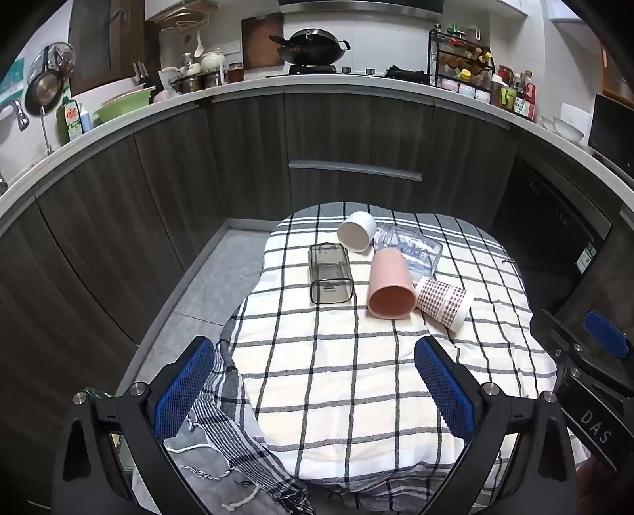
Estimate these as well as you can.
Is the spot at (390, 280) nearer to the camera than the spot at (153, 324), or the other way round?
spot at (390, 280)
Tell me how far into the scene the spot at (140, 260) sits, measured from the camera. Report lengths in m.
0.717
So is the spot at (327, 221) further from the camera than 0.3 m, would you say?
yes
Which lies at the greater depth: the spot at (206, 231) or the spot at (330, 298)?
spot at (206, 231)
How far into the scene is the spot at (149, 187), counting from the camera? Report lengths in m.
0.700
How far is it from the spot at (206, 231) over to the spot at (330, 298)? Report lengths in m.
0.964
